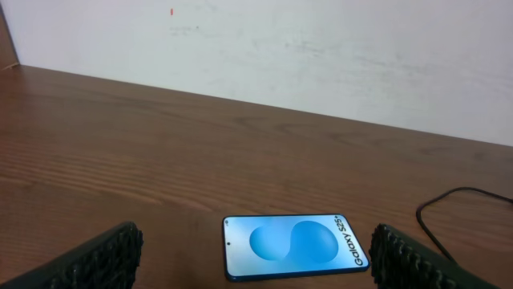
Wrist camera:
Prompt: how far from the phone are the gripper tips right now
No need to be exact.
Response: 21 cm

